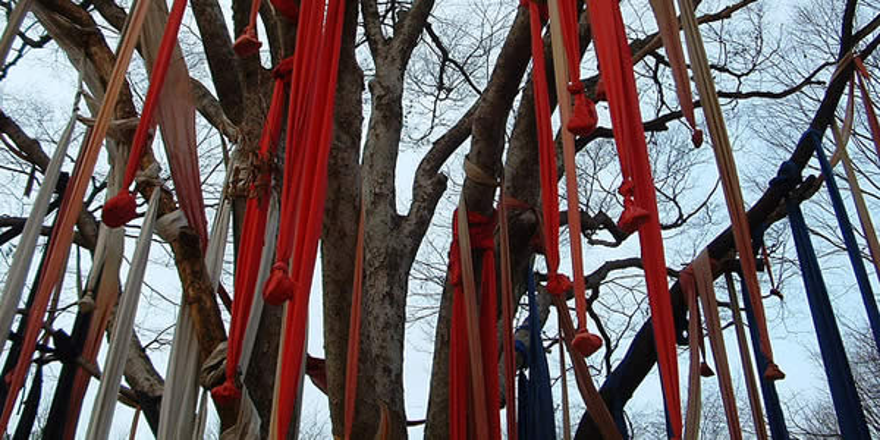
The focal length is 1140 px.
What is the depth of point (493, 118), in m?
6.15
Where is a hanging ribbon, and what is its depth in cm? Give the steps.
Pixel: (253, 241)
Edges: (223, 402), (282, 62)
Size in the image = sqrt((282 - 223)**2 + (402 - 62)**2) = 345 px
Real size ~ 150.0 cm
Distance from the camera = focal length * real size / size in the image = 1140 * 150.0 / 345 = 495.7 cm
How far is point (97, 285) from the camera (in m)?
5.29
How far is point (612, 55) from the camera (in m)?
4.47
